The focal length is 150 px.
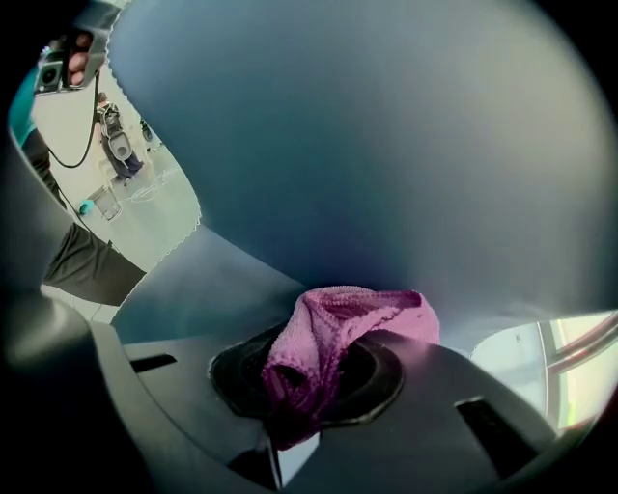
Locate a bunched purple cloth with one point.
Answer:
[340,333]

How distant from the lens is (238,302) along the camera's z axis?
11.9 centimetres

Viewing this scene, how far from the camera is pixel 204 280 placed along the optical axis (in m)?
0.124

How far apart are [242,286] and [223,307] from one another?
0.027m

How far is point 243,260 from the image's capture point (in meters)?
0.141

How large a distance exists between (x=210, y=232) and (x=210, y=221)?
0.052 feet

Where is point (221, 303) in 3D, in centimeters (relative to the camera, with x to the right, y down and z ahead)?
(-8.2, 5.4, 11.7)

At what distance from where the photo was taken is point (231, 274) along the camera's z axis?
0.453 ft

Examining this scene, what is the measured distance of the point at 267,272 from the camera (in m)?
0.137

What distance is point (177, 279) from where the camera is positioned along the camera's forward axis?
0.388ft

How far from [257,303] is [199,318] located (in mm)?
63

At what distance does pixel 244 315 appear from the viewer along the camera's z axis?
0.117 m

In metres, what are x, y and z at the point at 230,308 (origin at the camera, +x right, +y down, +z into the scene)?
(-0.073, 0.058, 0.116)

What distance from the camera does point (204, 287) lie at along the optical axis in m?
0.120
